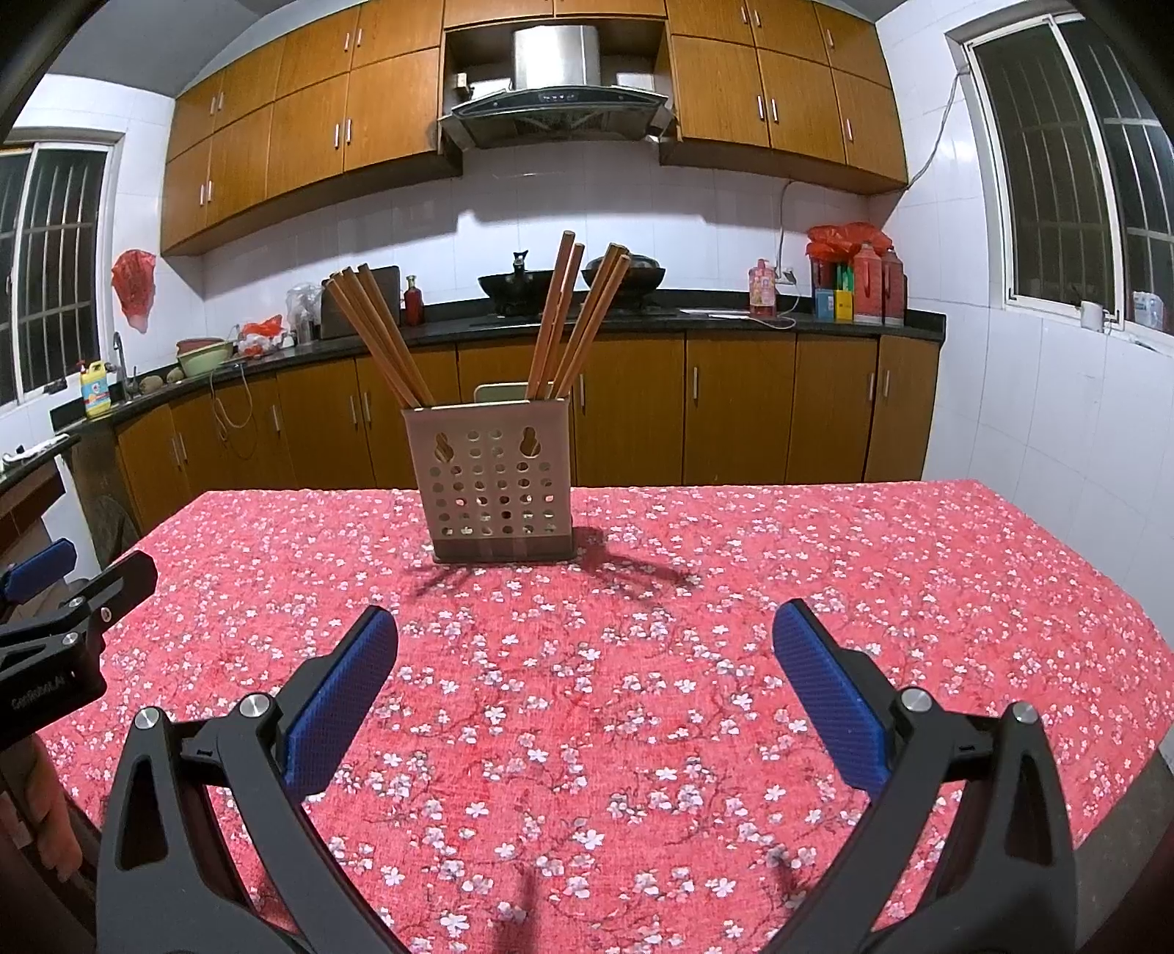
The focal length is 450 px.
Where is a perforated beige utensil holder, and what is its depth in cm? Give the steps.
Location: (491, 465)
Edge pixels: (418, 485), (569, 479)
Apparent span = √((569 − 418)² + (485 − 479)²) = 151 px
Real span ≈ 12.8 cm
Distance from the camera = focal length × real span ÷ apparent span = 450 × 12.8 ÷ 151 = 38.1 cm
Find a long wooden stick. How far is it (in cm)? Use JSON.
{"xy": [401, 352], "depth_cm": 30.8}
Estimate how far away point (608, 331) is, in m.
1.424
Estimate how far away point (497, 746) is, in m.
0.215
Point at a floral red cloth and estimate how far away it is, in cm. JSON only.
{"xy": [588, 756], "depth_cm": 20.9}
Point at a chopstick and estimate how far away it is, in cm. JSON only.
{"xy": [605, 303], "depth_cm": 29.0}
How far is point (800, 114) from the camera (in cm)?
126.0
